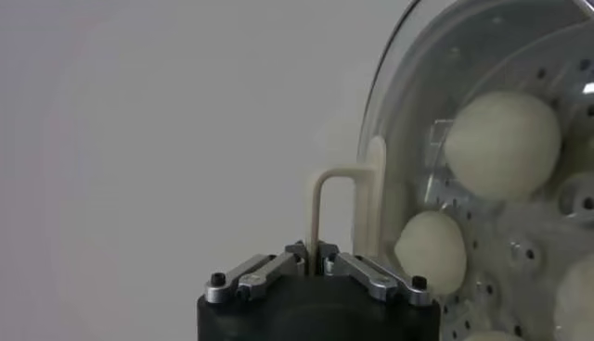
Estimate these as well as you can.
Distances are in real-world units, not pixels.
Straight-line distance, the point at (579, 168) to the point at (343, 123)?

About 34.2 centimeters, straight-line.

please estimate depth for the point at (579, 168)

The point at (579, 168) sits about 17.1 centimeters away.

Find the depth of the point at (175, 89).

Its depth is about 46.0 centimeters.

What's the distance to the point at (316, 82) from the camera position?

The depth is 48.2 centimeters.

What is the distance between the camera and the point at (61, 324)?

The depth is 49.3 centimeters.

